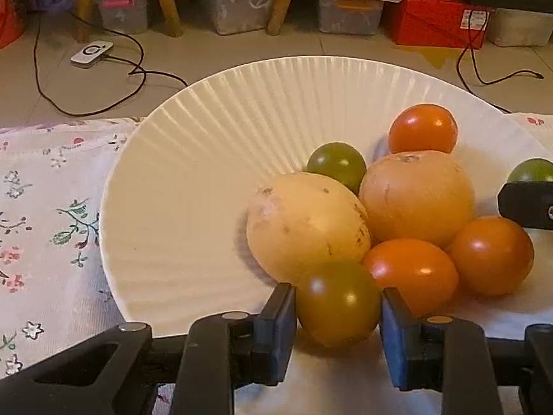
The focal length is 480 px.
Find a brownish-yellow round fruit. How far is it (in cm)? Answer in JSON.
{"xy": [419, 196], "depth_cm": 19.0}
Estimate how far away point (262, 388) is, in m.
0.13
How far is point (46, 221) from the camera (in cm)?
20.5
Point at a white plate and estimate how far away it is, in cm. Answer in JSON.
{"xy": [193, 164], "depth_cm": 20.9}
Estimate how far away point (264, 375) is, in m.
0.11
